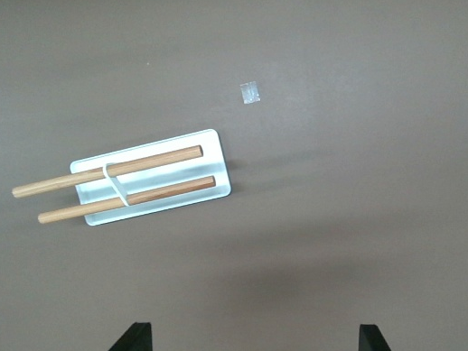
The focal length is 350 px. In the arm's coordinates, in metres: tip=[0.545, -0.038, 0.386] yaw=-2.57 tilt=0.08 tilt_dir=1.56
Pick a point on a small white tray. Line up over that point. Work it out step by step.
Small white tray: at (210, 164)
Going straight down, the gripper lands at: (284, 198)
Error right in the picture ~ -0.113 m
Error up in the picture ~ 0.056 m
Picture right, in the arm's axes = (cos(yaw), sin(yaw)) = (cos(-2.57), sin(-2.57)) = (-0.841, -0.541)
Picture up, in the arm's axes = (-sin(yaw), cos(yaw)) = (0.541, -0.841)
Move = error right * picture right + error up * picture up = -0.113 * (-0.841, -0.541) + 0.056 * (0.541, -0.841) = (0.125, 0.014) m
Goal = tip + move = (0.545, -0.038) + (0.125, 0.014) = (0.670, -0.024) m
Length of the move = sqrt(0.125**2 + 0.014**2) = 0.126 m
Lined up to begin with (within 0.02 m)? 0.126 >= 0.02, so no
